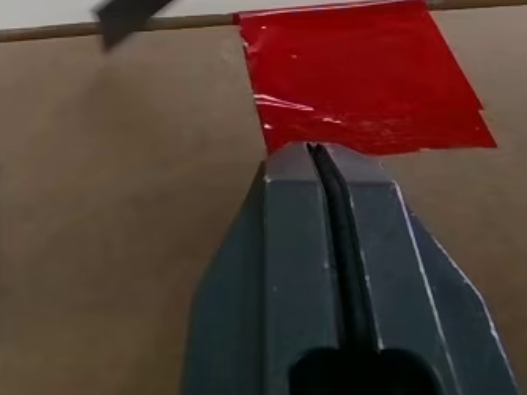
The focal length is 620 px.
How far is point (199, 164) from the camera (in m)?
0.111
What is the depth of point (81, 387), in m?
0.083
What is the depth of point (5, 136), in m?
0.113
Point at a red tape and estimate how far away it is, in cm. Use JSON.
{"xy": [362, 76], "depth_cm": 12.8}
